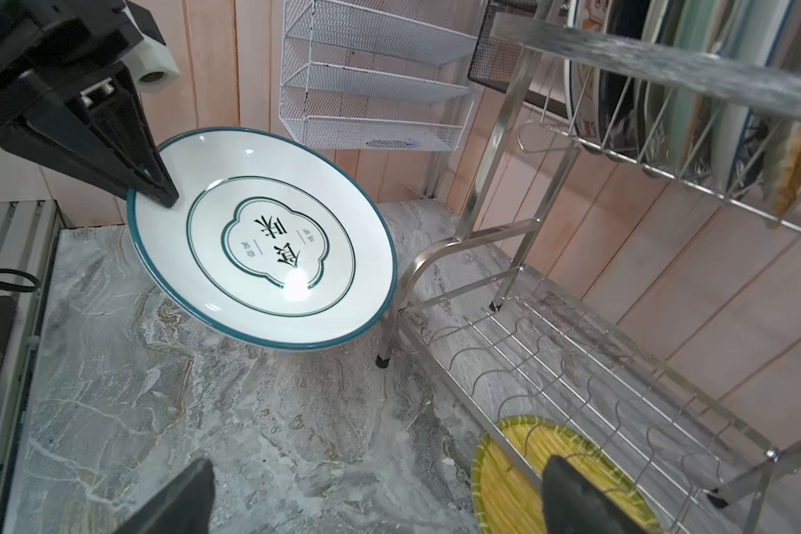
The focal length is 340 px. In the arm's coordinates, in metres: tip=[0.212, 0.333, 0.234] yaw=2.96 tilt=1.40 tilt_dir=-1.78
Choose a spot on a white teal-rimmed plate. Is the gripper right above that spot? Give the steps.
White teal-rimmed plate: at (271, 252)
Where the gripper would land: below the picture
Offset right in the picture ≈ -0.072 m
Offset up in the picture ≈ 0.185 m
Picture right, in the arm's axes = (cos(yaw), sin(yaw)) = (cos(2.96), sin(2.96)) = (-0.984, 0.181)
Picture up, in the arm's axes = (-sin(yaw), cos(yaw)) = (-0.181, -0.984)
Move = offset right * picture right + offset up * picture up = -0.072 * (-0.984, 0.181) + 0.185 * (-0.181, -0.984) = (0.037, -0.195) m
Target = tip + move = (0.212, 0.333) + (0.037, -0.195) = (0.249, 0.138) m
Distance to move = sqrt(0.037^2 + (-0.195)^2) = 0.198 m
Lined up (within 0.02 m)? 0.198 >= 0.02, so no
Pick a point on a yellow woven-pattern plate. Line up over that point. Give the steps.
Yellow woven-pattern plate: at (508, 508)
Where the gripper would land: below the picture
Offset right in the picture ≈ 0.165 m
Offset up in the picture ≈ 0.084 m
Picture right, in the arm's axes = (cos(yaw), sin(yaw)) = (cos(2.96), sin(2.96)) = (-0.984, 0.181)
Picture up, in the arm's axes = (-sin(yaw), cos(yaw)) = (-0.181, -0.984)
Move = offset right * picture right + offset up * picture up = 0.165 * (-0.984, 0.181) + 0.084 * (-0.181, -0.984) = (-0.178, -0.053) m
Target = tip + move = (0.212, 0.333) + (-0.178, -0.053) = (0.034, 0.280) m
Distance to move = sqrt((-0.178)^2 + (-0.053)^2) = 0.186 m
Lined up to begin with (within 0.02 m)? 0.186 >= 0.02, so no
